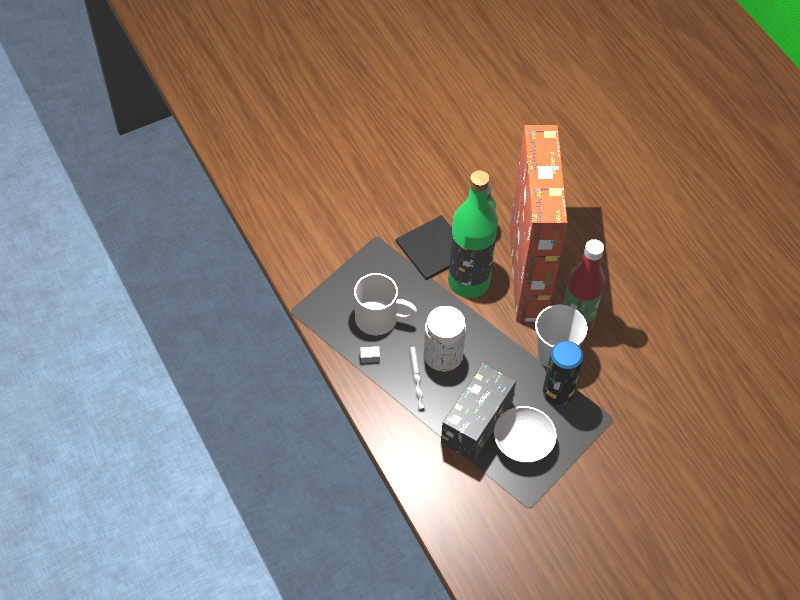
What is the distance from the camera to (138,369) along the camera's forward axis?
119.36 inches

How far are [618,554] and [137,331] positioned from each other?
1.389m

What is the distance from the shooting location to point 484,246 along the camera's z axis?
2261mm

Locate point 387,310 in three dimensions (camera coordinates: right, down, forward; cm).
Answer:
(-2.1, 1.8, 228.6)

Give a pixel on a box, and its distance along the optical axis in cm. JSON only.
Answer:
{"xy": [477, 412], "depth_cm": 217.9}

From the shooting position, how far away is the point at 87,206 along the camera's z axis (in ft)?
10.744

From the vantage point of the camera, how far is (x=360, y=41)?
2719 millimetres

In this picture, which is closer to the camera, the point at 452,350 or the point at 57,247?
the point at 452,350

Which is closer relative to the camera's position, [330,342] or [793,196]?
[330,342]

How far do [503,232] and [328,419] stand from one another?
0.726m

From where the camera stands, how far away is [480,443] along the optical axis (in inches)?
86.22

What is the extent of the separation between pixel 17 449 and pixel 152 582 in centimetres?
44.3

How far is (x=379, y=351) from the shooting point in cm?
230.4

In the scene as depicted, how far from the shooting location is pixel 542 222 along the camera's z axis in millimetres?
2113

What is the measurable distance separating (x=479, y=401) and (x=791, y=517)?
21.27 inches

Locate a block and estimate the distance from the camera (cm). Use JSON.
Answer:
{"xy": [369, 354], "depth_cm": 229.9}

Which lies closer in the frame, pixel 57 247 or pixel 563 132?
pixel 563 132

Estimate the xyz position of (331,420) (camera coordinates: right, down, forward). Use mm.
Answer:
(-152, 268, 2969)

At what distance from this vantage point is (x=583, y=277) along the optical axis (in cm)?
221.9
